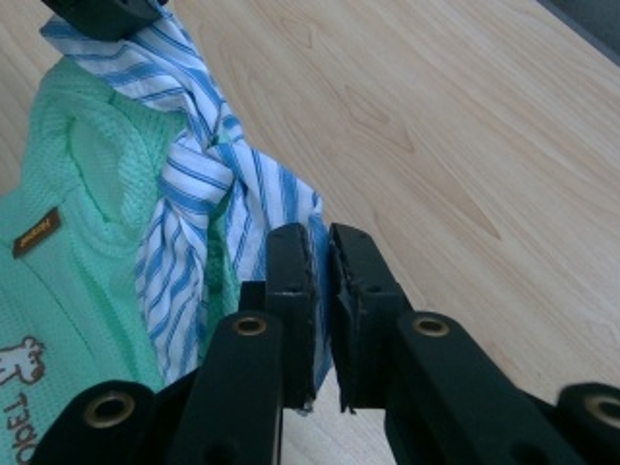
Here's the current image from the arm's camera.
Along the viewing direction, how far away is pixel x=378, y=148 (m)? approximately 0.256 meters
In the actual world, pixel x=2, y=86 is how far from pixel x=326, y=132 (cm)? approximately 19.0 centimeters
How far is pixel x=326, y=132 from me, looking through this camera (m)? approximately 0.255 meters
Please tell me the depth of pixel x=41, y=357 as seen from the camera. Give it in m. approximately 0.179 meters
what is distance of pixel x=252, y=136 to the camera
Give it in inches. approximately 9.6 inches
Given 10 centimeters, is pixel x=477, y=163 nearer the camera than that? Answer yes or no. no
